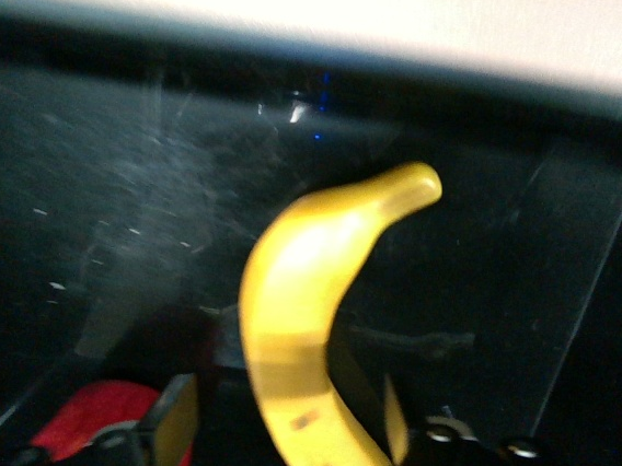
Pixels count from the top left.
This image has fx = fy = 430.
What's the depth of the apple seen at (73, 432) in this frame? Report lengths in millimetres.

The camera is 176 mm from the apple seen at (73, 432).

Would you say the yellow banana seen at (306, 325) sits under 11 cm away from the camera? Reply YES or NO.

NO.

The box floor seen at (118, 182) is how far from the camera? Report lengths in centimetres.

Approximately 18.3 cm.

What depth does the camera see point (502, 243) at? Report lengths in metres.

About 0.185 m from the camera.

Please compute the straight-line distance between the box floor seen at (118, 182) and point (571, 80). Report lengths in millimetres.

Just about 189 mm.

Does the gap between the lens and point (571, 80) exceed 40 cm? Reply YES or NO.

NO.

